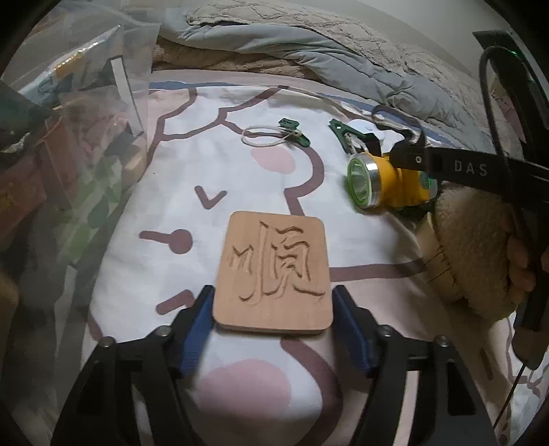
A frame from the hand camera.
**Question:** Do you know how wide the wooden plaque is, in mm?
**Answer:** 60 millimetres wide.

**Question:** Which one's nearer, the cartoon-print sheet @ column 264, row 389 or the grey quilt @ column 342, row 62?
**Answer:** The cartoon-print sheet is nearer.

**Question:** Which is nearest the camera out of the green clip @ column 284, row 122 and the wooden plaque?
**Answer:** The wooden plaque is in front.

